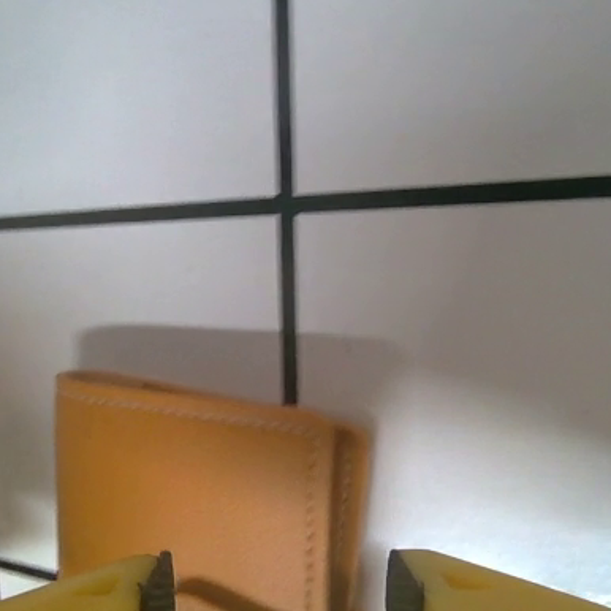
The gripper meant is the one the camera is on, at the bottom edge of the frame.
The fingertips would come level with the tan-orange leather card holder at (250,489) after a forward move of 3 cm.
